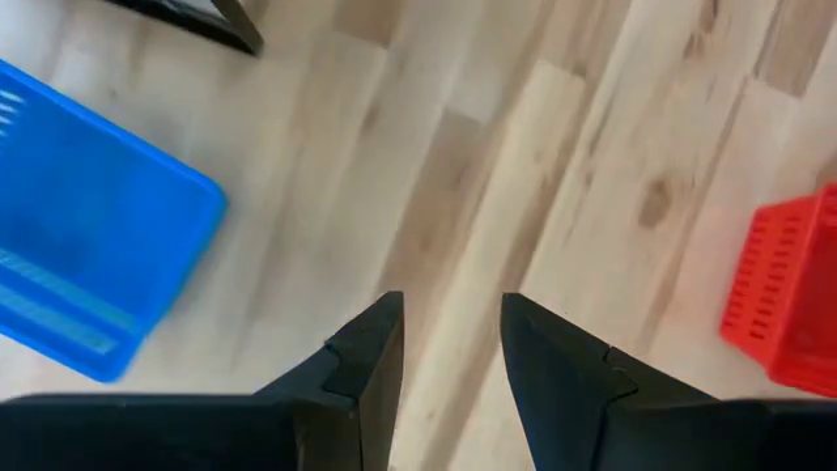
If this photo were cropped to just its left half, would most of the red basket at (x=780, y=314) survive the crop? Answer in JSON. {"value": "no"}
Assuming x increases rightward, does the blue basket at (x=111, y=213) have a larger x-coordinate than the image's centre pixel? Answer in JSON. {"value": "no"}
